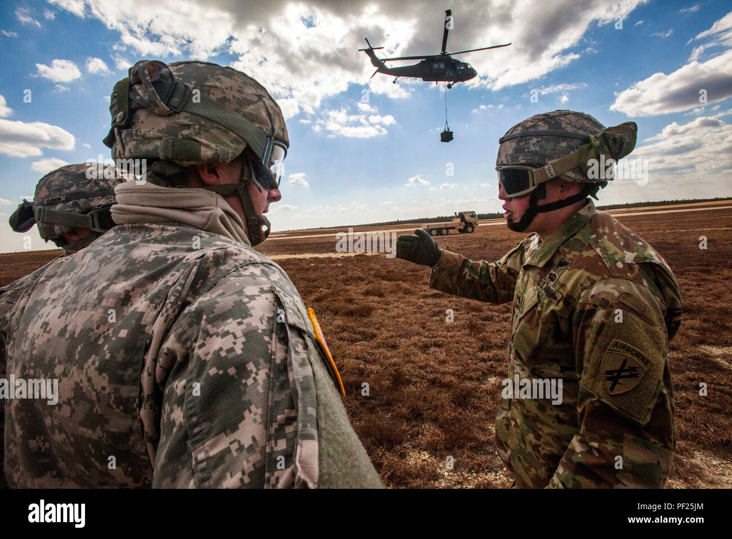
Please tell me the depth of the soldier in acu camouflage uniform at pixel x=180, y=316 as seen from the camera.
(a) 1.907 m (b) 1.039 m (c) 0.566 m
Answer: (c)
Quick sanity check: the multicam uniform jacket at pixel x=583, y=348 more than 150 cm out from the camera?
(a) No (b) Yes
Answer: (a)
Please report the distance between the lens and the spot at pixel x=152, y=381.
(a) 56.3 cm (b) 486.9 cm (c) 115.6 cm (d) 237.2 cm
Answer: (a)
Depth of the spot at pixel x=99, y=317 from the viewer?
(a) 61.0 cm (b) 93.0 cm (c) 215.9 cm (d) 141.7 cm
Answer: (a)
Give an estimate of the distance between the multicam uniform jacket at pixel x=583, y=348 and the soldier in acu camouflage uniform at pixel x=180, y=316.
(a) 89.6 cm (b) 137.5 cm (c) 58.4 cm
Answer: (a)
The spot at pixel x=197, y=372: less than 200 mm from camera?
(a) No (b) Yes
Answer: (a)
